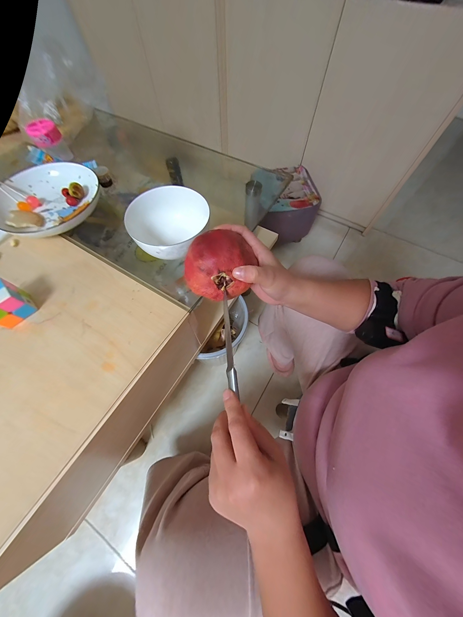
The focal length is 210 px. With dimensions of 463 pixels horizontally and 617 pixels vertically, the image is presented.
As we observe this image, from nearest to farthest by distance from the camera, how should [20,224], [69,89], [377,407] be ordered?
[377,407] < [20,224] < [69,89]

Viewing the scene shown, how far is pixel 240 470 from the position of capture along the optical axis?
18.3 cm

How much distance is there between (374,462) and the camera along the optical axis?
203mm

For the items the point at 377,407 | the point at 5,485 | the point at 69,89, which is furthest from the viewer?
the point at 69,89

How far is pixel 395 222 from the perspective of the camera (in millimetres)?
1330

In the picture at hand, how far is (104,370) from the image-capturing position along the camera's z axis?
1.051 feet

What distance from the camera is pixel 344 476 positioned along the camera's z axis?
21.9cm

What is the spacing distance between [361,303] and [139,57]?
1541 mm

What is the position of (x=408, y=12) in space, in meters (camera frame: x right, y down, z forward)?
(0.539, -0.900, 0.639)

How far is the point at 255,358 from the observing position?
811mm

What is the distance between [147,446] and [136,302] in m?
0.577

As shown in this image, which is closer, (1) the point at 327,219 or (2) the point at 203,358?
(2) the point at 203,358

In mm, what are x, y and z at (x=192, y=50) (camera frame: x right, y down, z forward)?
(-166, -1096, 892)

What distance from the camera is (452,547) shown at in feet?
0.469

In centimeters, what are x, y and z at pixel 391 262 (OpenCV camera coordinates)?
(80.9, -23.4, 106.4)

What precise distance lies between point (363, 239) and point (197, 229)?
3.352ft

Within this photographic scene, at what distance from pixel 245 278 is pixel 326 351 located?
32.2 cm

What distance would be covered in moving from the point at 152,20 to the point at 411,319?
1465 millimetres

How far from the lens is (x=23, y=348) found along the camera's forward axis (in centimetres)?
33.7

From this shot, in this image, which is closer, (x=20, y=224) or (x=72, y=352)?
(x=72, y=352)

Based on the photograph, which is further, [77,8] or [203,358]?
[77,8]

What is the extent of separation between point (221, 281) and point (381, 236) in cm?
116.9

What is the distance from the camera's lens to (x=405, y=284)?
0.315 m
